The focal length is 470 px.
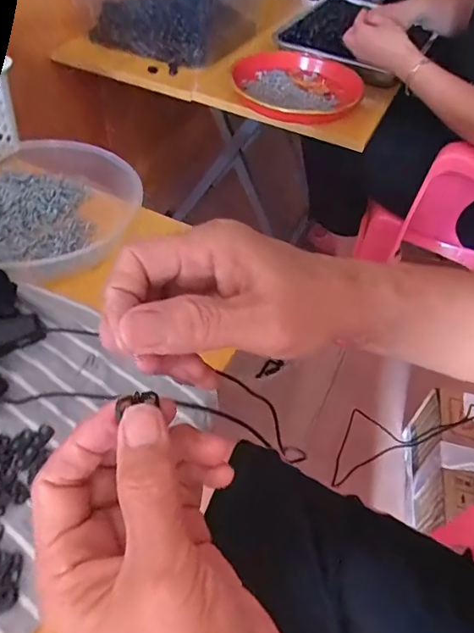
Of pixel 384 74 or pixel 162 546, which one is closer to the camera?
pixel 162 546

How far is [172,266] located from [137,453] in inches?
3.04

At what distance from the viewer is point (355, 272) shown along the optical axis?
0.22m

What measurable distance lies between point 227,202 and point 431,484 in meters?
0.74

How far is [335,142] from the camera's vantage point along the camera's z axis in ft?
2.35

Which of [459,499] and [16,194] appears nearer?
[16,194]

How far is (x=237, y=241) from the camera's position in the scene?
19.8cm

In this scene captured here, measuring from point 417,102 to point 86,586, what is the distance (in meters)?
0.78

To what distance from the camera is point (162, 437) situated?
182 mm

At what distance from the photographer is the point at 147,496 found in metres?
0.17

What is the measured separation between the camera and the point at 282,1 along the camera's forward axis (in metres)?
1.04

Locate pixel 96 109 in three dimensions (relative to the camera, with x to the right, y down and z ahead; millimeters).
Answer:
(-306, -451, 1012)

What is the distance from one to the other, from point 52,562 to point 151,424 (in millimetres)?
58

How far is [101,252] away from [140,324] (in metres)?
0.32

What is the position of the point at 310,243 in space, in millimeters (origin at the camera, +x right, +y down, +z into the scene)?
(197, -197, 1263)

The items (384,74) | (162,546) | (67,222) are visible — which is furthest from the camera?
(384,74)

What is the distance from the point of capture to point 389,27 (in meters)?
0.74

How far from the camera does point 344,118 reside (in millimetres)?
716

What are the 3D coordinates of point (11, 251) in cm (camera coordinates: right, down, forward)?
(-23.7, -6.9, 49.3)

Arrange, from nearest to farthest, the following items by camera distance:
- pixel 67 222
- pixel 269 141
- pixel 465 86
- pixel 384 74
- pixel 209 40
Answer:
pixel 67 222 < pixel 465 86 < pixel 384 74 < pixel 209 40 < pixel 269 141

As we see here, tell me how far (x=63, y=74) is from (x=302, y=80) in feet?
1.63

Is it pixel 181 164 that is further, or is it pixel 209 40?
pixel 181 164

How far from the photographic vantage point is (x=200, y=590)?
0.510ft
